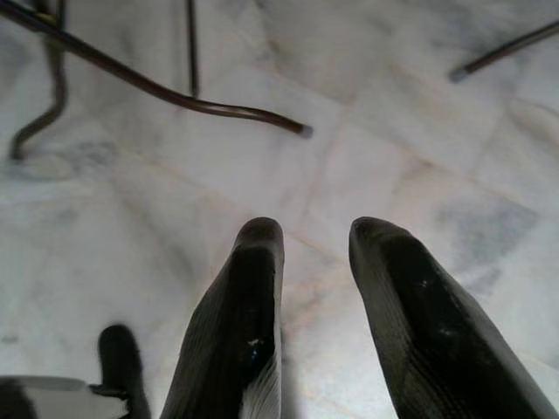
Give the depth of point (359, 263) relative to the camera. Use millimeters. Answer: I'd say 95 millimeters.
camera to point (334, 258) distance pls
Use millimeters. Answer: Depth: 660 millimeters.
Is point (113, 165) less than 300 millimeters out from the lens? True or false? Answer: false
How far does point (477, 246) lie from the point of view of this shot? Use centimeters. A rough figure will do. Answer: Roughly 65 centimeters from the viewpoint.
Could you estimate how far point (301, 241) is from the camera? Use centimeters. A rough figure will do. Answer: 67 centimeters or so.
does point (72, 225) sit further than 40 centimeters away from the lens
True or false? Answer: true
